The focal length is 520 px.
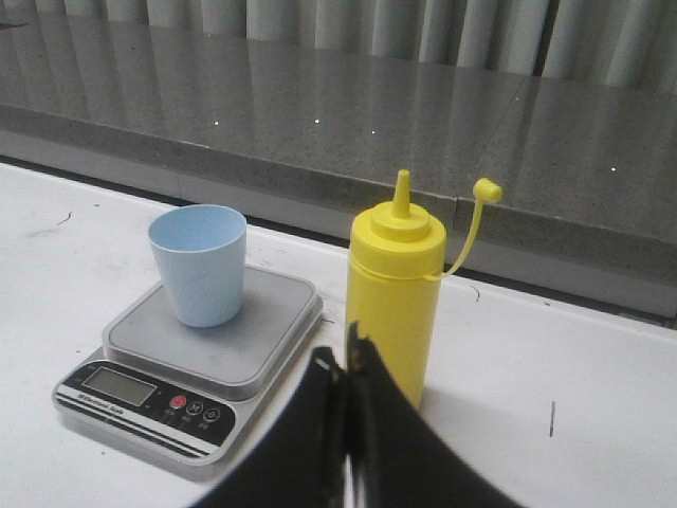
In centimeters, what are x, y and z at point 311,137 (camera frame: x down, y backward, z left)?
(-13.5, -67.3, 3.1)

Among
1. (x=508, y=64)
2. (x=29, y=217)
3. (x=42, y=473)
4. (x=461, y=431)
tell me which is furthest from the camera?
(x=508, y=64)

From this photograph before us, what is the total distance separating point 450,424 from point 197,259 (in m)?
0.23

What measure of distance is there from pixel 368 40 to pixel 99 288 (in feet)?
2.74

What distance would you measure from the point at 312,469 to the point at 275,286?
417 millimetres

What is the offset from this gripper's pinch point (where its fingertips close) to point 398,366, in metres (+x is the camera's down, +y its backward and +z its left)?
(0.050, -0.227, -0.038)

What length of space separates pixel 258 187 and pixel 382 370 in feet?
1.83

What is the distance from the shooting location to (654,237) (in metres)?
0.48

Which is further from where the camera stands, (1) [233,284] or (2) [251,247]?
(2) [251,247]

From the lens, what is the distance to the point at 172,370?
0.40m

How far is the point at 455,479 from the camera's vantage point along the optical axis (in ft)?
0.22

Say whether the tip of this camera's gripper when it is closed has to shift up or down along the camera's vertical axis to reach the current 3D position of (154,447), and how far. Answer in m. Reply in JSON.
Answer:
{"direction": "down", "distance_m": 0.106}

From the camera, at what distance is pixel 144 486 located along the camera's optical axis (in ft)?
1.14

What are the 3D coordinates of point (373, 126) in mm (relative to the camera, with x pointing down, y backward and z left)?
(-160, -721, -53)

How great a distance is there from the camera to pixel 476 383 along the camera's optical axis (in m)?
0.44

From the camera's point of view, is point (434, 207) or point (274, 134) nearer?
point (434, 207)

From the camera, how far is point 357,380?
94mm

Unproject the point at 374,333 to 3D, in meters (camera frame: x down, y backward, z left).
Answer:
(0.058, -0.328, -0.025)

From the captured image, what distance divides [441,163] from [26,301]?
46.2cm

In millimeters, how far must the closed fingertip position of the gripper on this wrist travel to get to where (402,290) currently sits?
194

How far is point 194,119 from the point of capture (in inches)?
28.24

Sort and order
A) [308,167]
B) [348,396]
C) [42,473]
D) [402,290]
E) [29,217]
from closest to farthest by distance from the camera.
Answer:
[348,396] < [402,290] < [42,473] < [308,167] < [29,217]

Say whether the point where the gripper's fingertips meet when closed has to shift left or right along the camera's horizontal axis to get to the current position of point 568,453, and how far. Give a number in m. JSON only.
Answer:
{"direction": "right", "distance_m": 0.168}

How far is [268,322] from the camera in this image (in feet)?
1.44

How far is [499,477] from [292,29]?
1099 mm

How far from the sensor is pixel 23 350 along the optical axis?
1.487ft
